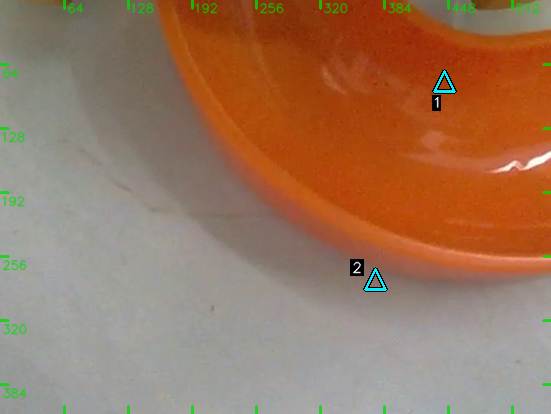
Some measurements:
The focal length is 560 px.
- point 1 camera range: 3.0 in
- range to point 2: 3.3 in
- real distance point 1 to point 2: 1.2 in
